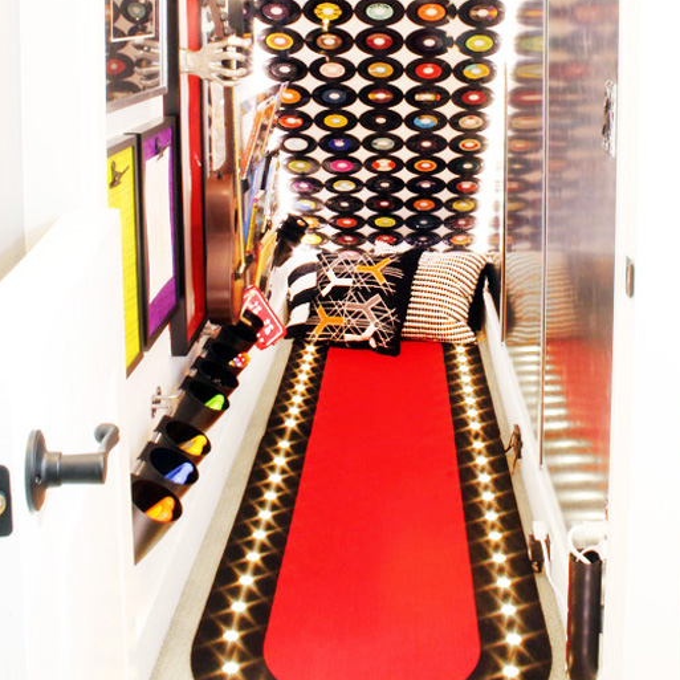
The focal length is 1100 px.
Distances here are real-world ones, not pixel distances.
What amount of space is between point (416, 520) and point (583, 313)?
0.87 metres

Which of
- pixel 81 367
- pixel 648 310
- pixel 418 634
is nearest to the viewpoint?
pixel 81 367

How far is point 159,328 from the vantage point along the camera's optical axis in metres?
2.44

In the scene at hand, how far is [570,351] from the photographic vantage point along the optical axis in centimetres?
240

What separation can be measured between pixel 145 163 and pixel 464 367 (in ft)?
6.19

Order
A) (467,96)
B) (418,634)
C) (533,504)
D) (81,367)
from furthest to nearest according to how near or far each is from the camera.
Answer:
(467,96) > (533,504) > (418,634) > (81,367)

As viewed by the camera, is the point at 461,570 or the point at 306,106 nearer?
the point at 461,570

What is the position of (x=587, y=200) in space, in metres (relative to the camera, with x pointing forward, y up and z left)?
(2.18, 0.27, -0.49)

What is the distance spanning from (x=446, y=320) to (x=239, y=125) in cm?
120

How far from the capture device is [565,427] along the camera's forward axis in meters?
2.48

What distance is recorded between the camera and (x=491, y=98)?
400cm

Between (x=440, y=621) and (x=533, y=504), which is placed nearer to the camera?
(x=440, y=621)

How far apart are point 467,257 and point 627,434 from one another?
8.51 feet

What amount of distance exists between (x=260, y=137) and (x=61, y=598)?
7.69ft

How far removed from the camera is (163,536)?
92.0 inches

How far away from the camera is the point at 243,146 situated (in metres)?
3.29

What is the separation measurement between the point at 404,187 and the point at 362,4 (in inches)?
27.8

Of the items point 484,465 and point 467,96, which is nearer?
point 484,465

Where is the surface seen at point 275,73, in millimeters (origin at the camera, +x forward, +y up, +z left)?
(3988, 965, 235)

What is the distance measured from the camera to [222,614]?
2.45m

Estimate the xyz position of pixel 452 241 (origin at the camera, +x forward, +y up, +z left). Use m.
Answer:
(4.29, 0.38, -0.44)

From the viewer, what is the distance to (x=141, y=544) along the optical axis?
212 centimetres

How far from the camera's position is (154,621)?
7.40 feet
